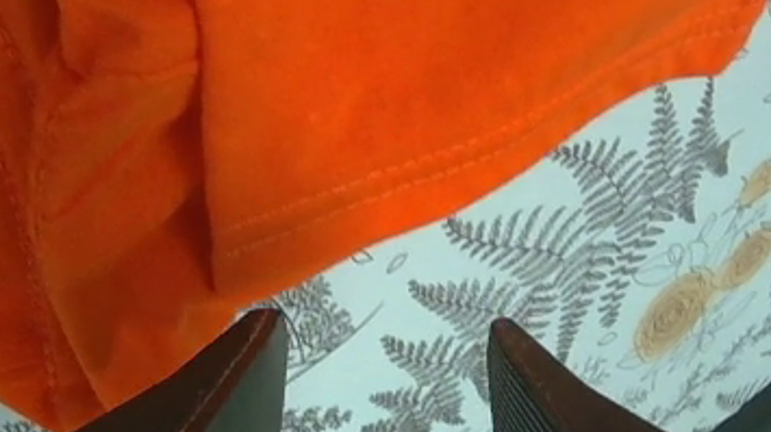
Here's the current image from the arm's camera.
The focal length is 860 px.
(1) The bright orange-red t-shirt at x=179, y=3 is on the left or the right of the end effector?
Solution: Left.
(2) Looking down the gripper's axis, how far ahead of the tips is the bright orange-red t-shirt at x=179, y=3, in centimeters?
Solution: 2.2 cm.
